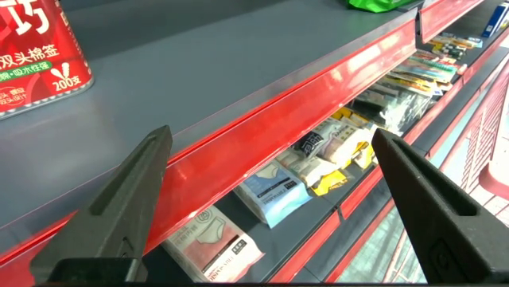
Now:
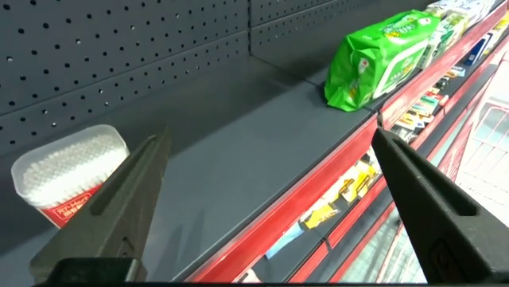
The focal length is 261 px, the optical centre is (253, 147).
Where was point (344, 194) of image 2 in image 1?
[357, 159]
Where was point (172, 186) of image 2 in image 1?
[136, 72]
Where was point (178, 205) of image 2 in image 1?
[141, 90]
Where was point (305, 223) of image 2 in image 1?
[312, 190]
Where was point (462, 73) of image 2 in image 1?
[479, 45]
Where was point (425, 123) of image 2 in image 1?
[444, 91]
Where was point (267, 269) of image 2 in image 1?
[270, 240]
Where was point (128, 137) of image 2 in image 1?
[85, 33]
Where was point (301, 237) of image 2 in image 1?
[309, 205]
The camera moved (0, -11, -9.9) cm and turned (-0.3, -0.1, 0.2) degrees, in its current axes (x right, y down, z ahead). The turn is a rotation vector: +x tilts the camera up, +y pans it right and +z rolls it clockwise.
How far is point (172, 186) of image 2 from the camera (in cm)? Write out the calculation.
Match in image 1: (136, 72)
Lens distortion: small
With the camera's turn undone = (136, 72) rotated by (0.3, 0.1, -0.2) degrees = (136, 71)
Shift in y = 71 - 186 = -115 px
Pixels from centre = 71 - 147 = -76 px
Depth = (focal length * move down - pixels from centre * move ahead) / shift = (261 * (-11) - (-76) * (-9.9)) / (-115) = (-2871 - 752.4) / (-115) = -3623.4 / (-115) = 31.5 cm
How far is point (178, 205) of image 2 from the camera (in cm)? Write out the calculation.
Match in image 1: (141, 90)
Lens distortion: small
With the camera's turn undone = (141, 90) rotated by (0.3, 0.1, -0.2) degrees = (141, 89)
Shift in y = 89 - 205 = -116 px
Pixels from centre = 89 - 147 = -58 px
Depth = (focal length * move down - pixels from centre * move ahead) / shift = (261 * (-11) - (-58) * (-9.9)) / (-116) = (-2871 - 574.2) / (-116) = -3445.2 / (-116) = 29.7 cm
